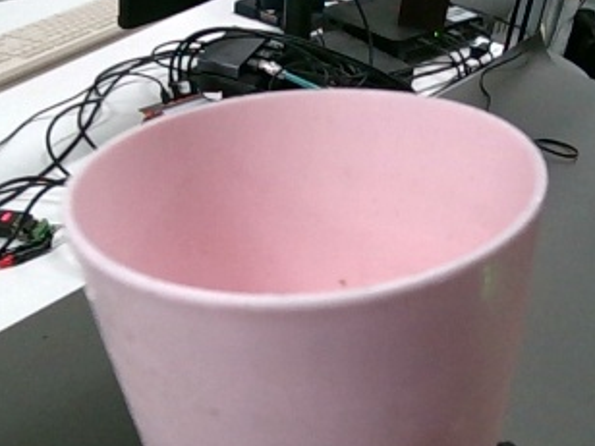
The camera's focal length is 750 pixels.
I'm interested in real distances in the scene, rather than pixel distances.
Quick check: how far is the spot at pixel (296, 224) from the spot at pixel (543, 445)?
=> roughly 21.6 in
Is the gap between the camera and the spot at pixel (464, 132) smaller than 10 in? Return a boolean.
=> true
Depth to the spot at pixel (395, 311), please.
=> roughly 3.3 in
Judge whether the spot at pixel (466, 387) lies more than 7 in away from the camera. Return a boolean.
=> false
The spot at pixel (592, 111): less than 100 in from camera? Return a boolean.
=> true
